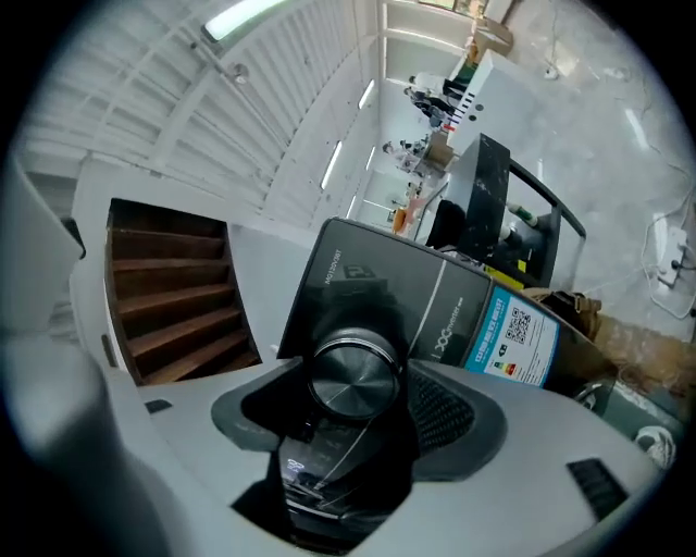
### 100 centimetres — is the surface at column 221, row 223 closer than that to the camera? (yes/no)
No.

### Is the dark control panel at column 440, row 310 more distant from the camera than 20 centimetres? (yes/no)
No.

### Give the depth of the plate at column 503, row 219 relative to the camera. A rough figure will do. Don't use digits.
Not in the image.

